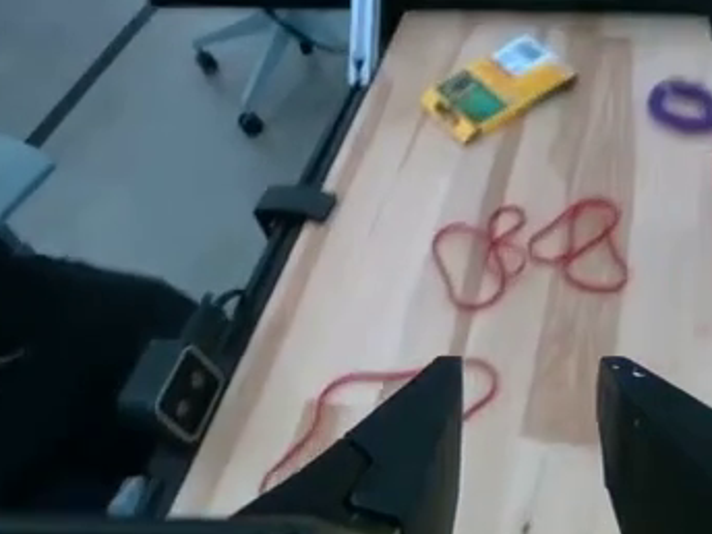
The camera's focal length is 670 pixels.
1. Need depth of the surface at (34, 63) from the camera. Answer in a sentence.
I'd estimate 2.427 m.
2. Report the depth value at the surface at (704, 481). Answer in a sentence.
It's about 0.061 m away.
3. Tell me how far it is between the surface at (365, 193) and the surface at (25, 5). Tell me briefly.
Somewhere around 2.668 m.
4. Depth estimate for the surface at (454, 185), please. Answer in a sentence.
The depth is 0.494 m.
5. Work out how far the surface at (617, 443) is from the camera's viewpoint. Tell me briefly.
0.087 m from the camera.
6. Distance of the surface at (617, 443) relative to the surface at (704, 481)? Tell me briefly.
Straight line: 0.026 m.
